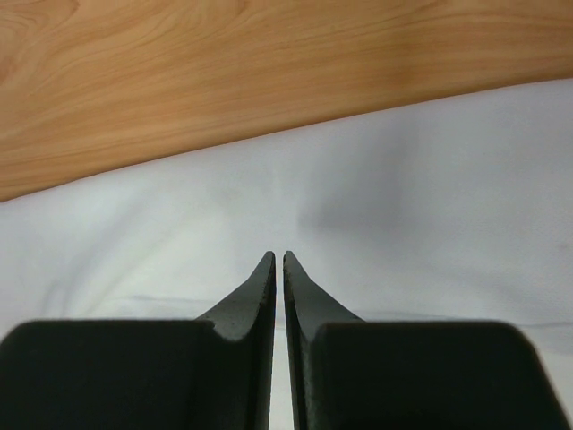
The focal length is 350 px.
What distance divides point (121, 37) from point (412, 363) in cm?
18.7

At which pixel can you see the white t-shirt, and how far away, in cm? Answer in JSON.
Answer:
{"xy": [403, 206], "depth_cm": 14.9}

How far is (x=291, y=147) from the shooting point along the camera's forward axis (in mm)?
155

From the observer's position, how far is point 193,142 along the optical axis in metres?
0.17

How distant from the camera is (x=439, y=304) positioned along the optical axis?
0.520 feet

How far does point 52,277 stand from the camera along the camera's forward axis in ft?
0.80

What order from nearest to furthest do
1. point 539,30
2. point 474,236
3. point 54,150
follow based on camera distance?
point 539,30
point 474,236
point 54,150

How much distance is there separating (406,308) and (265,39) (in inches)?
5.39

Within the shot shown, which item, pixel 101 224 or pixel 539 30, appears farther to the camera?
pixel 101 224

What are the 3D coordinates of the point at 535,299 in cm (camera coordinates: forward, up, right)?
(14.4, -3.6, 10.7)

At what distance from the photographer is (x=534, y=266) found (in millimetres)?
140

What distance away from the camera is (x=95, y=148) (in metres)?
0.19

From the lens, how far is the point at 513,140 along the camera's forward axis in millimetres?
127

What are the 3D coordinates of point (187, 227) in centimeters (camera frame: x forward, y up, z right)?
(19.0, -0.8, -5.2)

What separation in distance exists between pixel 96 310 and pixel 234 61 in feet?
0.64

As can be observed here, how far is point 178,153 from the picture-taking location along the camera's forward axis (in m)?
0.18

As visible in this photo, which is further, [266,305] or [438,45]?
[438,45]

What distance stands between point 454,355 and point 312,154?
0.420ft
